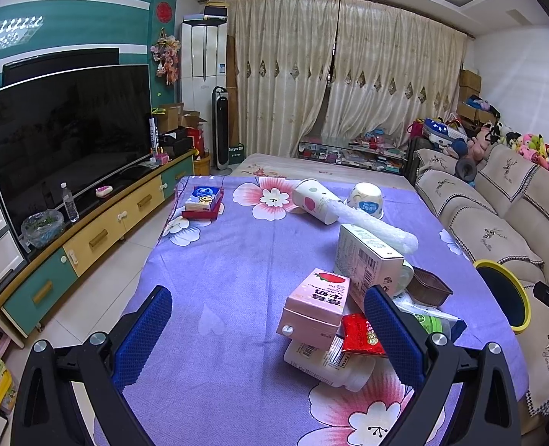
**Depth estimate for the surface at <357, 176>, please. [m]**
2.17

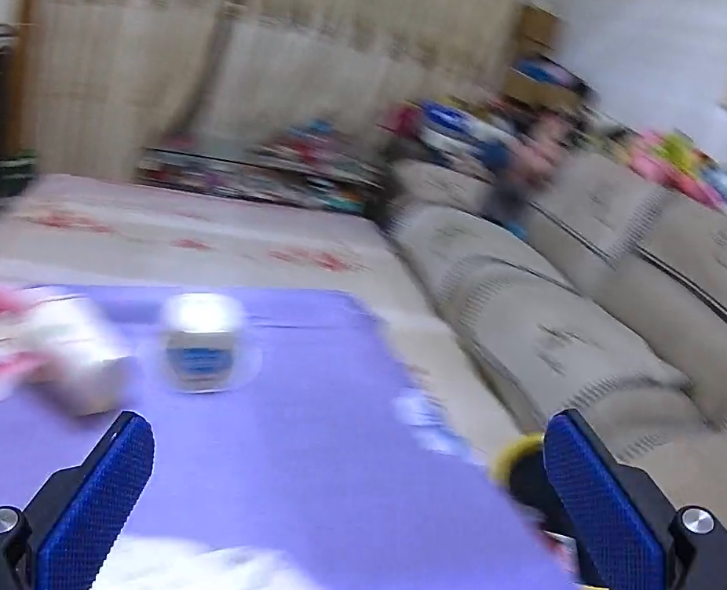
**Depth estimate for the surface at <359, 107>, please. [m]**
2.70

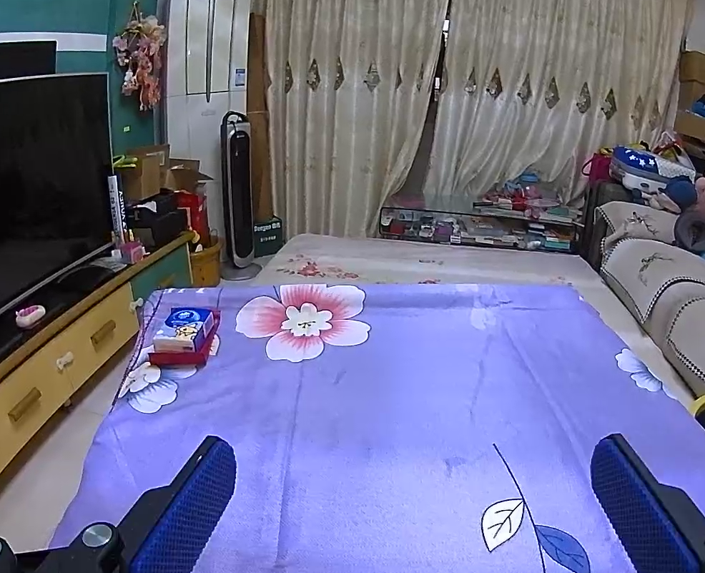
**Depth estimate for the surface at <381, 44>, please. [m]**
2.52

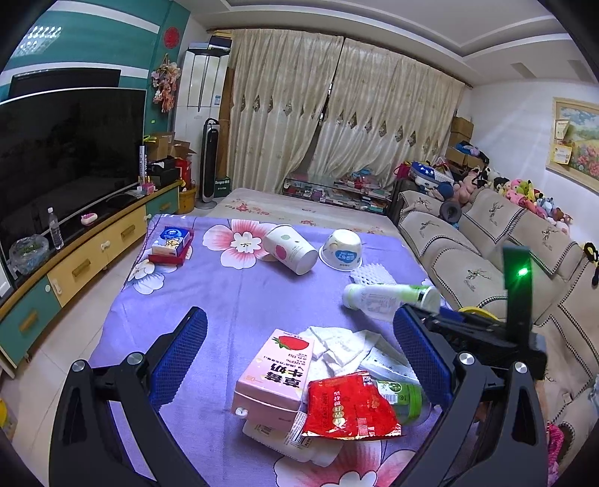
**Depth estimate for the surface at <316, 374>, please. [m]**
0.24

